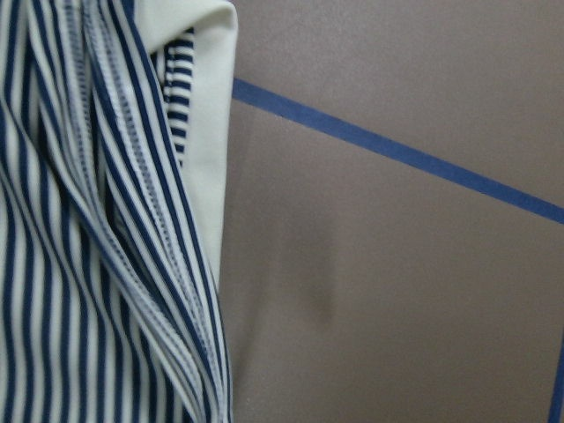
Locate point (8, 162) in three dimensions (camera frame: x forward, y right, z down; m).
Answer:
(0.141, -0.095, -0.017)

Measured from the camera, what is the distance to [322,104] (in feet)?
0.672

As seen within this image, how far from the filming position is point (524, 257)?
0.245m

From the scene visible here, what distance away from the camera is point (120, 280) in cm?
14.9

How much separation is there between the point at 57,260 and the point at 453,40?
0.230 metres

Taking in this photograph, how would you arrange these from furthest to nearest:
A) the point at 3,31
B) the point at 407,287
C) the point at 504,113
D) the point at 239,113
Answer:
the point at 504,113 > the point at 407,287 > the point at 239,113 > the point at 3,31

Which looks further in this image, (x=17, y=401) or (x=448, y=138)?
(x=448, y=138)

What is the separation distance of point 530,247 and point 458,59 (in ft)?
0.396

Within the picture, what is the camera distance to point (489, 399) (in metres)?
0.233

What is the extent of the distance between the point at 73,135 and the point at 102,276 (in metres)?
0.052

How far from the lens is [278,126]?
0.645ft

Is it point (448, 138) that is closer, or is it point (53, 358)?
point (53, 358)

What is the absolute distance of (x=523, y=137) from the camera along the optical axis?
24.8cm

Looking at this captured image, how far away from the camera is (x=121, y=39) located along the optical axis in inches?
6.04

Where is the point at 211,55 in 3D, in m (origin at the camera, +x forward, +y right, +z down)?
(0.175, -0.031, -0.067)

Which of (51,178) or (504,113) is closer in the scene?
(51,178)

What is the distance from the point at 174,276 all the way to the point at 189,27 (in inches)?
4.03

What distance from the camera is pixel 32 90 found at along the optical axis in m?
0.147

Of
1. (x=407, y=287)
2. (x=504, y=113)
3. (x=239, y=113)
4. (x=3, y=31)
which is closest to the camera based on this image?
(x=3, y=31)

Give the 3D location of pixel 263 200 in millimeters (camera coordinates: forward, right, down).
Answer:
(193, -9, -5)

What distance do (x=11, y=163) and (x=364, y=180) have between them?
154 mm

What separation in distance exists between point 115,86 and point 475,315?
0.216m

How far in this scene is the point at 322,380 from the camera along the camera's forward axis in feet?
0.656
